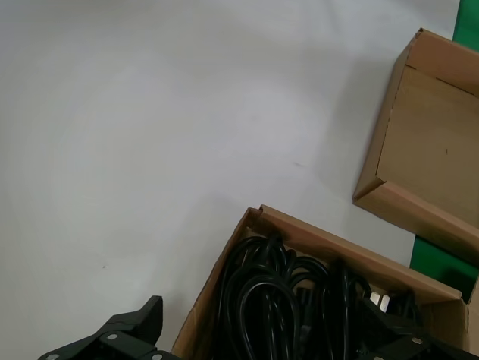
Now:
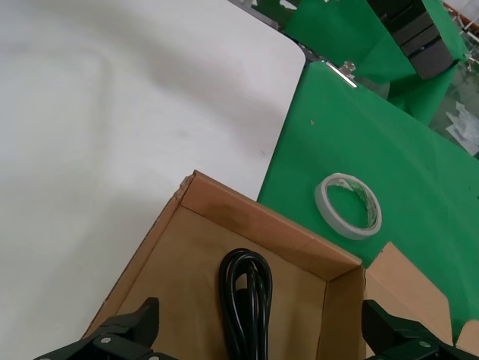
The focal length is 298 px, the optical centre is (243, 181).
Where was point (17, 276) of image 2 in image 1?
[324, 96]
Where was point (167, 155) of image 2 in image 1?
[378, 33]
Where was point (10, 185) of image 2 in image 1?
[301, 52]
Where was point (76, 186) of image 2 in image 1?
[333, 52]
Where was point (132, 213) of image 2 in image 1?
[369, 67]
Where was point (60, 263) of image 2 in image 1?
[341, 92]
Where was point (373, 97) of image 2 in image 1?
out of view
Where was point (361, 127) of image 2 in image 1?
out of view
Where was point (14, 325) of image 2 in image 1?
[332, 118]
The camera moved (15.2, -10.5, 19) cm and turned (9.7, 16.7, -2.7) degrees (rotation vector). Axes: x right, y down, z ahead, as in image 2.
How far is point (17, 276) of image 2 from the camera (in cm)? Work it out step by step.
Match in image 1: (324, 96)
Lens distortion: small
Without the rotation = (324, 96) rotated by (-9.7, -16.7, 2.7) degrees = (236, 152)
Shift in x = 236 − 17 = 219 px
Pixels from centre = 236 − 243 = -7 px
Depth = (focal length × move right − pixels from centre × move ahead) ÷ shift = (298 × 15.2 − (-7) × 19) ÷ 219 = (4529.6 − (-133)) ÷ 219 = 4662.6 ÷ 219 = 21.3 cm
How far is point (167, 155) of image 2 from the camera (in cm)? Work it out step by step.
Match in image 1: (378, 33)
Lens distortion: small
Without the rotation = (378, 33) rotated by (-9.7, -16.7, 2.7) degrees = (283, 104)
Shift in x = 283 − 167 = 116 px
Pixels from centre = 283 − 243 = 40 px
Depth = (focal length × move right − pixels from centre × move ahead) ÷ shift = (298 × 15.2 − 40 × 19) ÷ 116 = (4529.6 − 760) ÷ 116 = 3769.6 ÷ 116 = 32.5 cm
